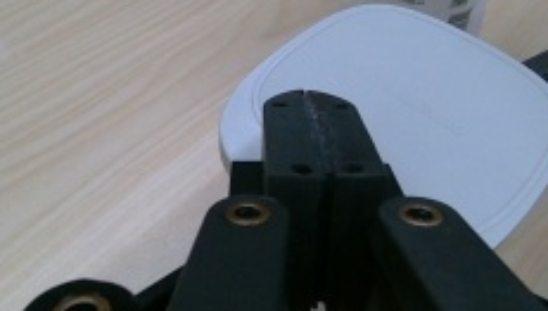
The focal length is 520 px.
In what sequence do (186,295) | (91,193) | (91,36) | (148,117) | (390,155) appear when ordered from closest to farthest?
(186,295) → (390,155) → (91,193) → (148,117) → (91,36)

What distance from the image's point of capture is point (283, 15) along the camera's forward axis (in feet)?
1.13

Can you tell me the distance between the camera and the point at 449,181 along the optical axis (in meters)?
0.11

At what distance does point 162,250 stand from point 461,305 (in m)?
0.18

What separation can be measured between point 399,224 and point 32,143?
229 mm

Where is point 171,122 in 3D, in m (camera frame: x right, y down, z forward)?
(-0.054, -0.018, 0.274)

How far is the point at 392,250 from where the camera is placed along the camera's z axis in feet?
0.24

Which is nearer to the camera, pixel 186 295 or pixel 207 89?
pixel 186 295

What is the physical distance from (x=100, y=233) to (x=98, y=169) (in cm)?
3.6

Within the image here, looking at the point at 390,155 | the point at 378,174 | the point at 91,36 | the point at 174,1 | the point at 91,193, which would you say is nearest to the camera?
the point at 378,174

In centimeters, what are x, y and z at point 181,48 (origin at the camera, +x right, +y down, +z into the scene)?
(-5.7, -6.5, 31.3)

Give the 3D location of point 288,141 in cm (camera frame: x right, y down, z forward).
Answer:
(0.3, -0.3, 9.6)

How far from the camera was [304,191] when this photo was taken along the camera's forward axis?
0.280ft

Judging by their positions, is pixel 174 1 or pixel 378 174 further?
pixel 174 1

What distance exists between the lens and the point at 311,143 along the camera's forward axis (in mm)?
96

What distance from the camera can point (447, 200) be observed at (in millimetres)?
104

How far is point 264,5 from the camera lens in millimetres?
350

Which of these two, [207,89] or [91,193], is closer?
[91,193]

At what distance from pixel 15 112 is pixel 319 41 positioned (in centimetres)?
19.3

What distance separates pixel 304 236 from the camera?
0.09 meters

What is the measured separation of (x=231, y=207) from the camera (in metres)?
0.08

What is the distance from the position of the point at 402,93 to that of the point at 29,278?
0.560ft

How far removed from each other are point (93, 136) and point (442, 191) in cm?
20.3
